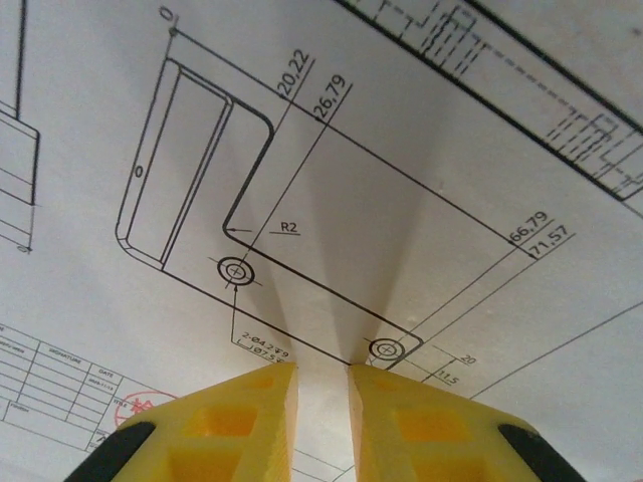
The actual distance between the surface at (96, 438) and the surface at (361, 393) is close to 4.0 in.
Seen from the camera, the surface at (590, 355) lies at a depth of 3.1 in.
The distance from the camera to the surface at (496, 376) is 3.4 in.
The surface at (379, 158) sits 2.5 in from the camera.
